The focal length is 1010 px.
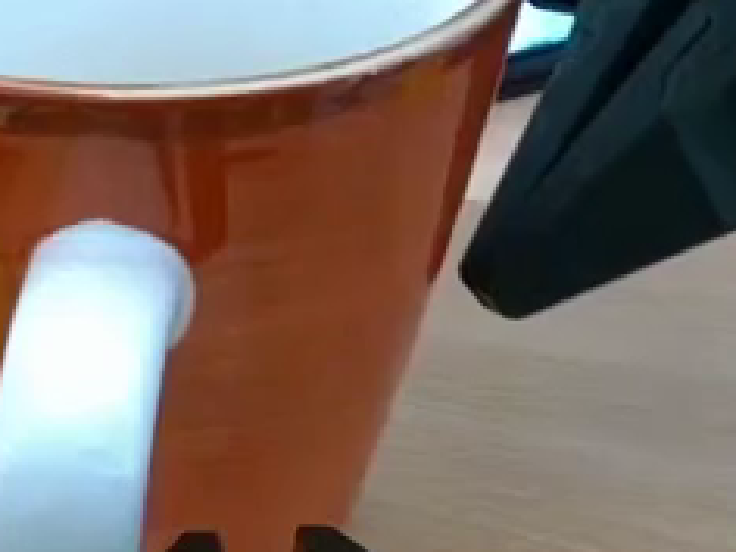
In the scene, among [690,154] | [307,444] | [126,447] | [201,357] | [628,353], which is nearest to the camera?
[126,447]

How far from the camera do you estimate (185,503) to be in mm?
135

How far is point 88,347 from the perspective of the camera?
9.3 centimetres

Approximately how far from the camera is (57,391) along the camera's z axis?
90 millimetres

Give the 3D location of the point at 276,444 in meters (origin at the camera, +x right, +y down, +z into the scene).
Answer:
(-0.012, 0.022, 0.133)

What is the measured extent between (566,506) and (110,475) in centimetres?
14.2

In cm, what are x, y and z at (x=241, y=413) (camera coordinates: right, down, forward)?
(-1.6, 1.7, 12.5)

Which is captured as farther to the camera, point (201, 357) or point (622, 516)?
point (622, 516)

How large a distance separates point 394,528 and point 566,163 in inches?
3.16

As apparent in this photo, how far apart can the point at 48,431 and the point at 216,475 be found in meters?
0.05

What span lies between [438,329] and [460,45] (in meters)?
0.14

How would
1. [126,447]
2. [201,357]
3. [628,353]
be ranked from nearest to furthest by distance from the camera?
[126,447], [201,357], [628,353]

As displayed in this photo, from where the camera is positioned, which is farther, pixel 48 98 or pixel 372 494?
pixel 372 494

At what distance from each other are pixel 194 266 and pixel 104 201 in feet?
0.04

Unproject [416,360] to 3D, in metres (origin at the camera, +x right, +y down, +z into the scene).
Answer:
(0.010, 0.020, 0.241)

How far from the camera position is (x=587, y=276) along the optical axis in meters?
0.17

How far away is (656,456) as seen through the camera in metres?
0.23

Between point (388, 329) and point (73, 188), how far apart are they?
4.9 centimetres

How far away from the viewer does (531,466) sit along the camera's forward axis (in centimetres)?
22.1

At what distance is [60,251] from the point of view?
0.10 m

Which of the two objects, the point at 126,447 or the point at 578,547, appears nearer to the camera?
the point at 126,447

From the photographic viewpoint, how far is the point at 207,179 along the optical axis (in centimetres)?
10.0

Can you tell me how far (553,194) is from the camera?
0.16 meters
